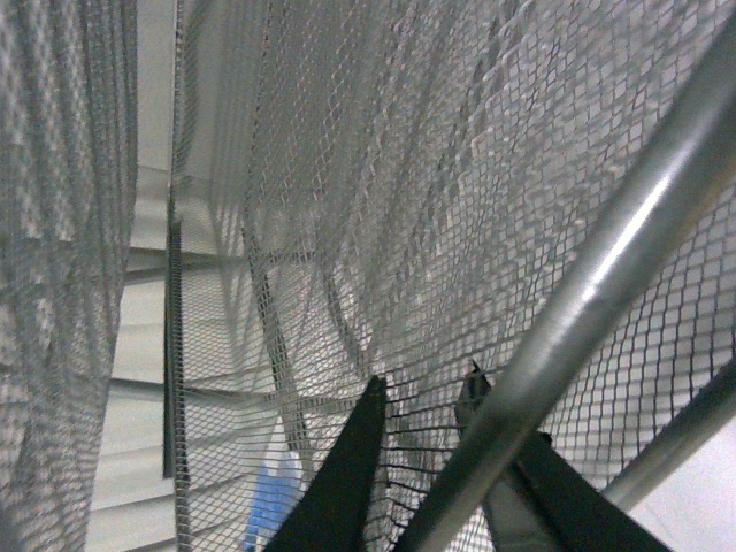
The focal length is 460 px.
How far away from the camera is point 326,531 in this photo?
0.197 feet

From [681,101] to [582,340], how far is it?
2.9cm

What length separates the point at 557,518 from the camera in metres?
0.061

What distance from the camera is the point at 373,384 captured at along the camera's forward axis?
9.1 centimetres

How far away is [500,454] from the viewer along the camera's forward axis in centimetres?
7.5

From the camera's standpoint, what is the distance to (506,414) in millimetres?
70

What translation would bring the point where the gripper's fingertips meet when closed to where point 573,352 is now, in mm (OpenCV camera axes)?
(19, -13, -41)

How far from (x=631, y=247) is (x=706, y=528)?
0.367ft

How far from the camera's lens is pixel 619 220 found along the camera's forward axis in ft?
0.177

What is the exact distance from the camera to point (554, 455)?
0.237 feet

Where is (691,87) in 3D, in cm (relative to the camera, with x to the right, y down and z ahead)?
(3.5, -2.1, 4.9)

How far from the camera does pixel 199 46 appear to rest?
12.96 inches

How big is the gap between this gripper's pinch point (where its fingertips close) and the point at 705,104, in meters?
0.072

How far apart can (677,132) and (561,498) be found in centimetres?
5.0

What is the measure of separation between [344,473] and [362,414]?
14 mm

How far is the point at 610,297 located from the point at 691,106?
0.022 meters

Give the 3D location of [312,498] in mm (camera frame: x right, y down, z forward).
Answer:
(-8, 31, 65)

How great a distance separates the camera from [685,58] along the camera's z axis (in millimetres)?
105

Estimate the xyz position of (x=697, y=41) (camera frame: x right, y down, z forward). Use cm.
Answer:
(7.5, -5.5, 10.4)

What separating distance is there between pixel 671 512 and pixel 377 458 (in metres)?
0.104
